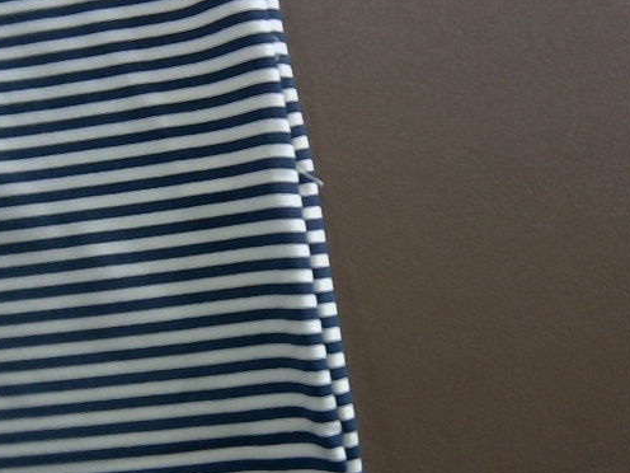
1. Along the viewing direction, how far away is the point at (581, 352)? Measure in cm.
15.6 cm
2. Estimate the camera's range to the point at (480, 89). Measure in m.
0.158 m
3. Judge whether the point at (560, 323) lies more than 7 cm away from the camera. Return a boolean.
True
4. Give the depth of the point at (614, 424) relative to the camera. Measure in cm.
15.5 cm
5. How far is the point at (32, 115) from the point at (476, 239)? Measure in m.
0.127 m
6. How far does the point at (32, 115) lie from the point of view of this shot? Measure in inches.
6.4 in
